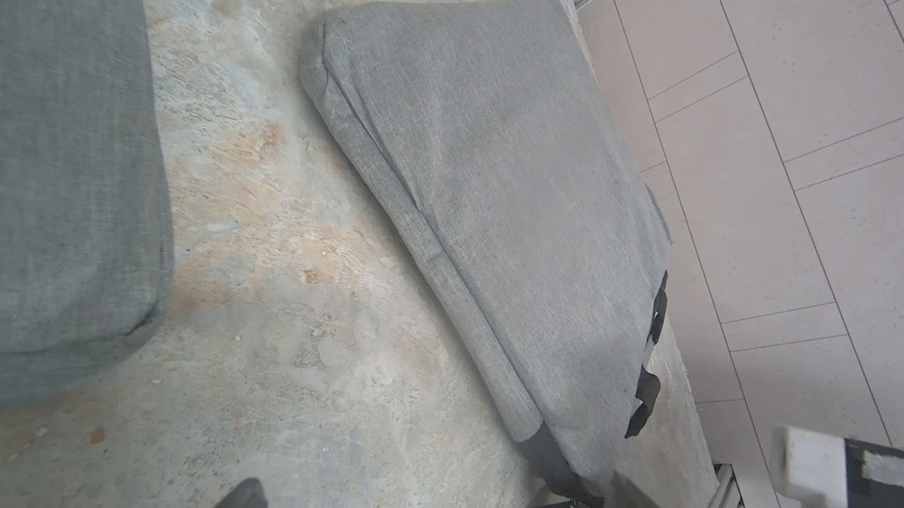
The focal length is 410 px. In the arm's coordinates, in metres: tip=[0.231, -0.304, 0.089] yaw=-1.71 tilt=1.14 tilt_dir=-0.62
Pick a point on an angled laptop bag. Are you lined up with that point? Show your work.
Angled laptop bag: at (504, 192)
Going straight down, the gripper lands at: (283, 481)
Offset right in the picture ≈ 0.103 m
Offset up in the picture ≈ 0.150 m
Picture right, in the arm's axes = (cos(yaw), sin(yaw)) = (cos(-1.71), sin(-1.71)) = (-0.139, -0.990)
Picture up, in the arm's axes = (-sin(yaw), cos(yaw)) = (0.990, -0.139)
Move = offset right · picture right + offset up · picture up = 0.103 · (-0.139, -0.990) + 0.150 · (0.990, -0.139) = (0.134, -0.123) m
Target = tip + move = (0.231, -0.304) + (0.134, -0.123) = (0.365, -0.427) m
Length of the move = √(0.134² + (-0.123)²) = 0.182 m
Lined up (within 0.02 m)? 0.182 ≥ 0.02, so no
